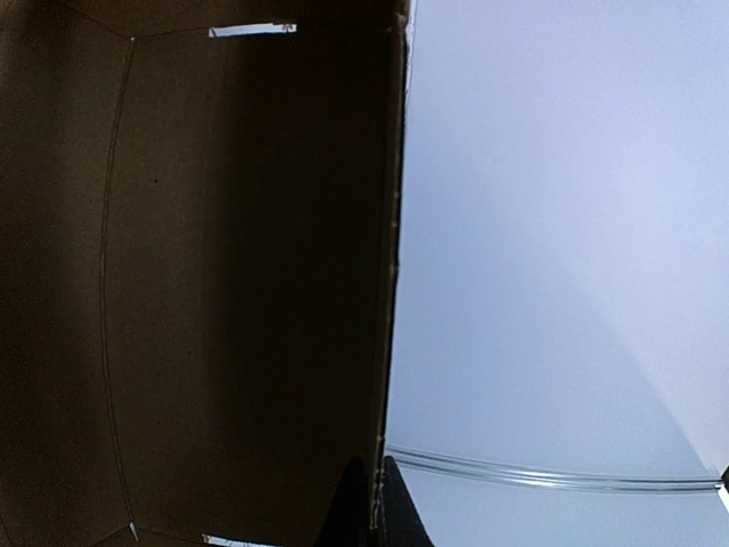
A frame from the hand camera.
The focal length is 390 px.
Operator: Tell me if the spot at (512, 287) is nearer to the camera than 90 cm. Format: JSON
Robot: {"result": true}
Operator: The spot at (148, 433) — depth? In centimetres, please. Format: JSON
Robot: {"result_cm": 16.9}
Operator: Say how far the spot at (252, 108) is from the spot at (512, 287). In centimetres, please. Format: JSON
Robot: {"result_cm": 59.4}
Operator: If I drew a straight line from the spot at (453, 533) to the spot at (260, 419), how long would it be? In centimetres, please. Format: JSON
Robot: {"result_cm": 64.7}
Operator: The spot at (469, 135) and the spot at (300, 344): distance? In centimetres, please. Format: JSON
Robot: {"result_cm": 55.2}
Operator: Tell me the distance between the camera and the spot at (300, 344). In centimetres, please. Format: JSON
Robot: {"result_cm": 15.4}
